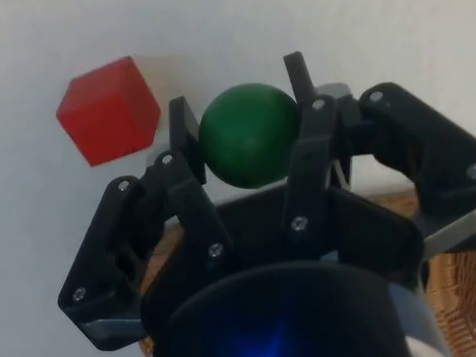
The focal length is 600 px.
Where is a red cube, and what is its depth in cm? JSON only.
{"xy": [109, 111], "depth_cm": 38.8}
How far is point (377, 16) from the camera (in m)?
0.38
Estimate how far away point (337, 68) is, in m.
0.41
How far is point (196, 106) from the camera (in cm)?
43.6
